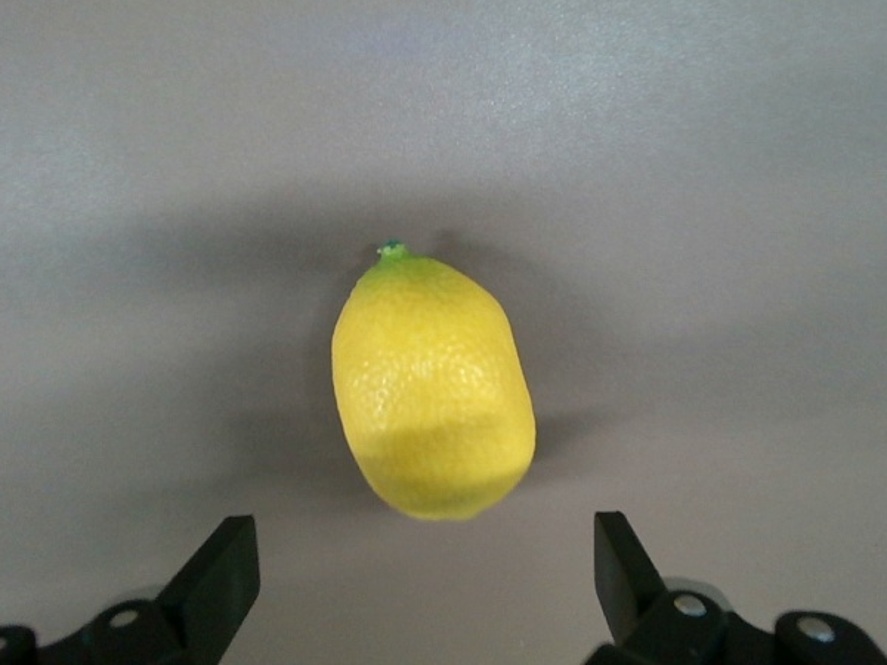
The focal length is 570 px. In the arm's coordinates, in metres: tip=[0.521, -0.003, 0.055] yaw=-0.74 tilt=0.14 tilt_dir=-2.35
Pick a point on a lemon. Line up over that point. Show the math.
Lemon: pixel (429, 384)
Where the gripper would land: (428, 504)
Error right in the picture: about 0.001 m
Error up in the picture: about 0.039 m
Picture right, in the arm's axes = (cos(yaw), sin(yaw)) = (cos(-0.74), sin(-0.74)) = (0.738, -0.674)
Picture up, in the arm's axes = (-sin(yaw), cos(yaw)) = (0.674, 0.738)
Move = error right * picture right + error up * picture up = 0.001 * (0.738, -0.674) + 0.039 * (0.674, 0.738) = (0.027, 0.028) m
Goal = tip + move = (0.521, -0.003) + (0.027, 0.028) = (0.548, 0.025) m
Distance to move = sqrt(0.027^2 + 0.028^2) = 0.039 m
Lined up to begin with (within 0.02 m)? 0.039 >= 0.02, so no
